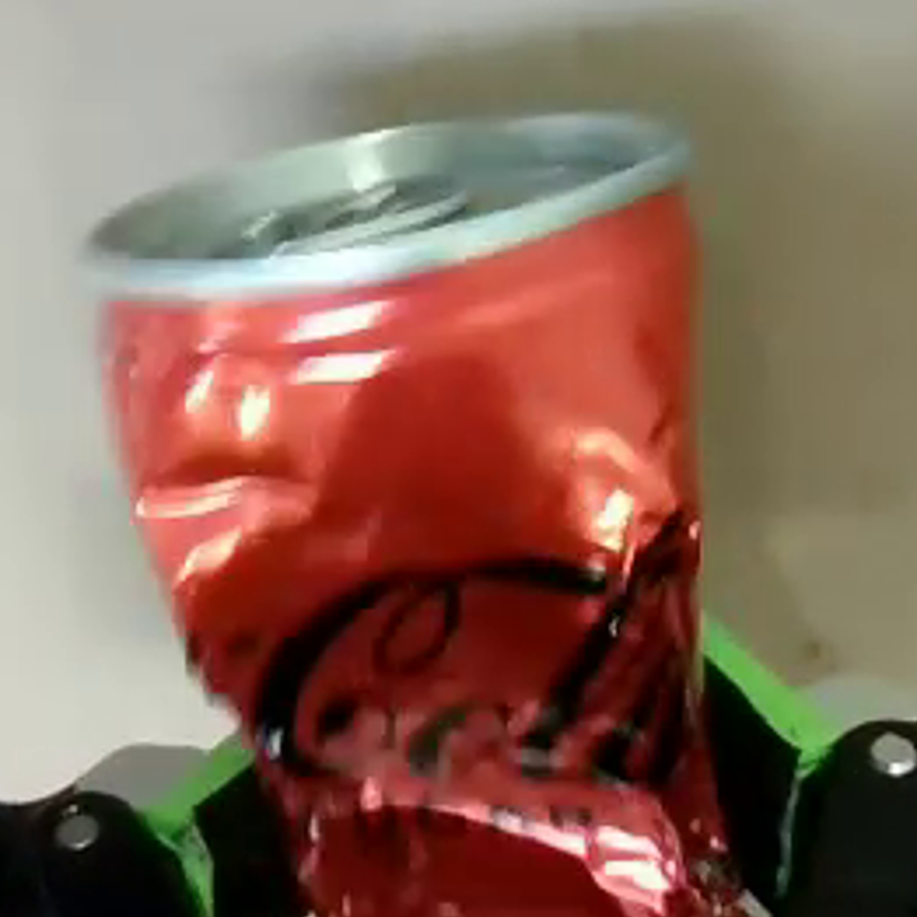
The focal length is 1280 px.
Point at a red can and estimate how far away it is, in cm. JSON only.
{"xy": [400, 351], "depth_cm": 10.3}
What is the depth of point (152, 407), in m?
0.109
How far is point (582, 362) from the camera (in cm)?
10.4
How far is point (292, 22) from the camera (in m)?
0.144
